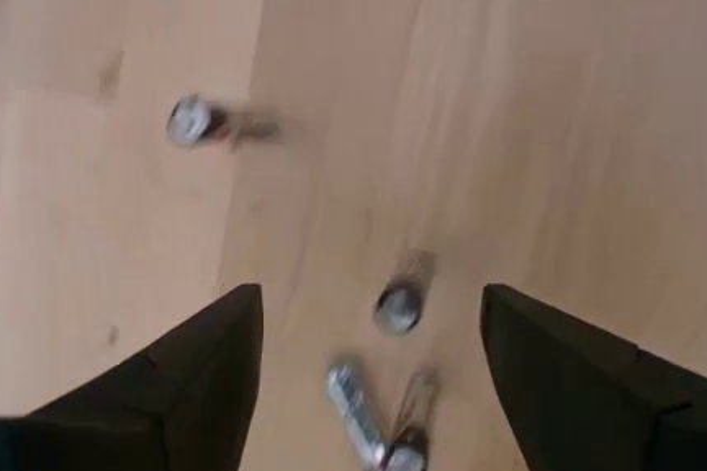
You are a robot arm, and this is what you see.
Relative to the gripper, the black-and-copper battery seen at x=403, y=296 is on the right.
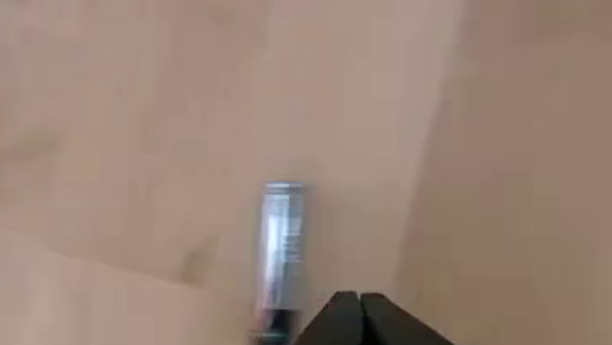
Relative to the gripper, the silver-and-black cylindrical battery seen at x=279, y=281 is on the left.
